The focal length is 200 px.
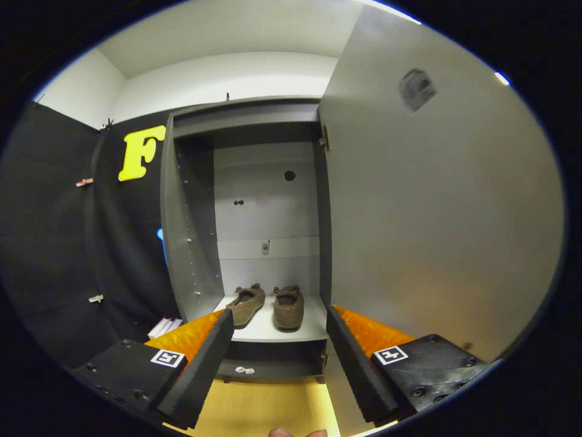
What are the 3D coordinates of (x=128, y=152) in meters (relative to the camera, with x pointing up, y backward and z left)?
(0.405, -0.712, 0.828)

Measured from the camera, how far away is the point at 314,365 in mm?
437

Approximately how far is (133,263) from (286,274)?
74.2 centimetres

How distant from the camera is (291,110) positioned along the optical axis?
388 mm

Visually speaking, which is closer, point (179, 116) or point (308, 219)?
point (179, 116)

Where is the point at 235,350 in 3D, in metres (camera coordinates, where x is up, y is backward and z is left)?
(-0.514, -0.514, 0.183)

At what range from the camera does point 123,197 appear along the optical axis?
0.713 metres

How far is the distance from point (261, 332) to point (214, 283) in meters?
0.243

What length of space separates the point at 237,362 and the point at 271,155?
31.38 inches

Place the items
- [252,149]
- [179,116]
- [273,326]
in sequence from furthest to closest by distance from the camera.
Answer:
[252,149], [273,326], [179,116]

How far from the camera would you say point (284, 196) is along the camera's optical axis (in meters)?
0.652

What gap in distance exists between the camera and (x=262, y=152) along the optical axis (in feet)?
2.118

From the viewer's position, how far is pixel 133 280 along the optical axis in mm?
701

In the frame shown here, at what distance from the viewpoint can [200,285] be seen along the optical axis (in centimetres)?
46.9

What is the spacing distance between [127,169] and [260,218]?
30.43 inches

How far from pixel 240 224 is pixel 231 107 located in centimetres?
42.3

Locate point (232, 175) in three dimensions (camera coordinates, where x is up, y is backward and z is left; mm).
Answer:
(169, -645, 198)

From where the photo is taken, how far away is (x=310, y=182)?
65.2 cm

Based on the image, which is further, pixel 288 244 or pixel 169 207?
pixel 288 244

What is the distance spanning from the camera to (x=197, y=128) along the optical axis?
1.220 ft

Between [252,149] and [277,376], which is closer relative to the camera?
[277,376]

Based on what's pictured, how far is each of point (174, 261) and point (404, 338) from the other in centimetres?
42.3

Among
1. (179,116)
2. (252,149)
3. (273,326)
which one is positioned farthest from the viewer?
(252,149)
